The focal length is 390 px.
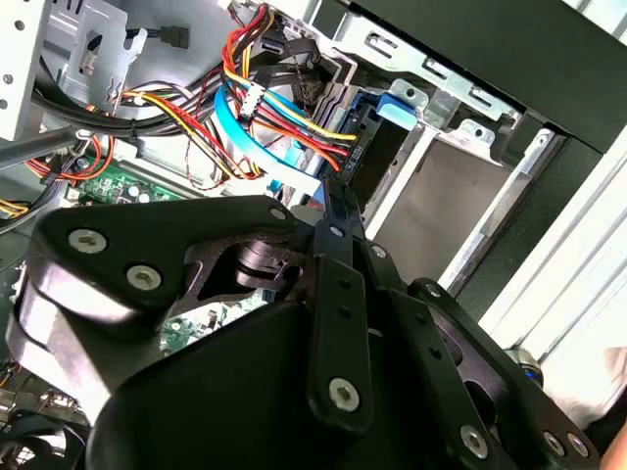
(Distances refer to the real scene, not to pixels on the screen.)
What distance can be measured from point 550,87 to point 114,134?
0.244 meters

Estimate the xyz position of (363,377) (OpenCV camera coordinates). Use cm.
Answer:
(0.9, 2.7, 7.1)

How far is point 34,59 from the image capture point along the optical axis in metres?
0.146

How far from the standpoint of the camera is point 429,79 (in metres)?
0.150

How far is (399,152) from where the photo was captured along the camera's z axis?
17.6cm

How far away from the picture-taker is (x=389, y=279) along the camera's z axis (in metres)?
0.117

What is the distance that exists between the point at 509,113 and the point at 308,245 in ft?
0.340

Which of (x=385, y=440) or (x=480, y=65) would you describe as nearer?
(x=385, y=440)

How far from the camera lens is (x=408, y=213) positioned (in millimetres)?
309

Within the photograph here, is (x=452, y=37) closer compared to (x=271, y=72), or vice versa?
(x=452, y=37)

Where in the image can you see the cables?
(312, 182)

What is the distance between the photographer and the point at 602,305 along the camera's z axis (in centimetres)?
40.8

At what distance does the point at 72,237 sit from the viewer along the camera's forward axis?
0.071 m

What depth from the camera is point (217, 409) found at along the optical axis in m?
0.061

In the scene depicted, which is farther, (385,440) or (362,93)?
(362,93)

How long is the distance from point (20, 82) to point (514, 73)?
0.189 meters

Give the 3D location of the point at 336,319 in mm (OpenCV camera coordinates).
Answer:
(5, 18, 82)
